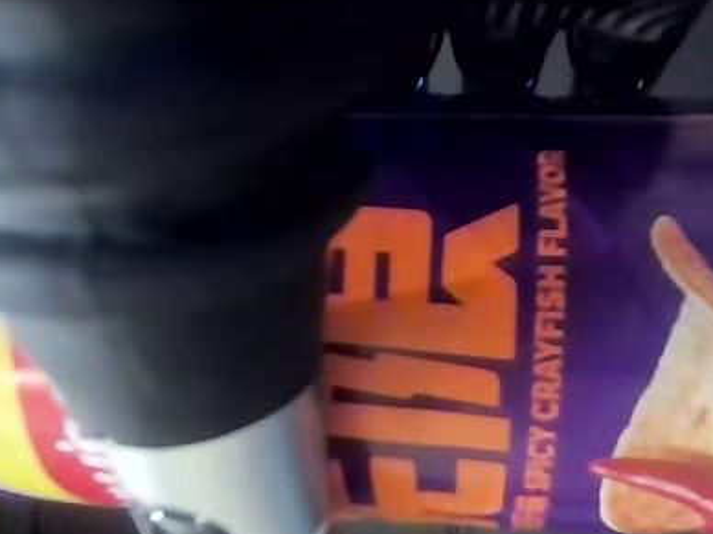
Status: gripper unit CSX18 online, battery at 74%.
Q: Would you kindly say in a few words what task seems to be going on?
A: Handling packaged food items
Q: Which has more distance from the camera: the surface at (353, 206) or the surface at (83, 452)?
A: surface at (83, 452)
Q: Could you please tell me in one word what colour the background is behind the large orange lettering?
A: Purple
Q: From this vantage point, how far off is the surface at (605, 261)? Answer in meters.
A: 0.070
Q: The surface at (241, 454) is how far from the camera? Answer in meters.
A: 0.063
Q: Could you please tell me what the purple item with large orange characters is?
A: It is a food package labelled as spicy crayfish flavor.
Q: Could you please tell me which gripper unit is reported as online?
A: Unit CSX18
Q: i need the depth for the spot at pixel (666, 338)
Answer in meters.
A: 0.070
